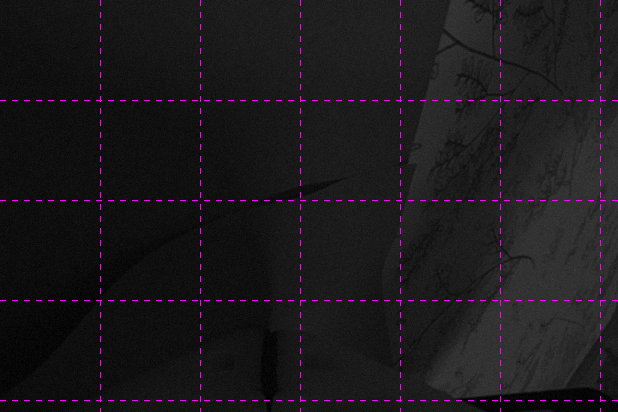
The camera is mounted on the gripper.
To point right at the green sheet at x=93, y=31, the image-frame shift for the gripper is up.
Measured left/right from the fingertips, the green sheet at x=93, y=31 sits 1.7 cm to the left.
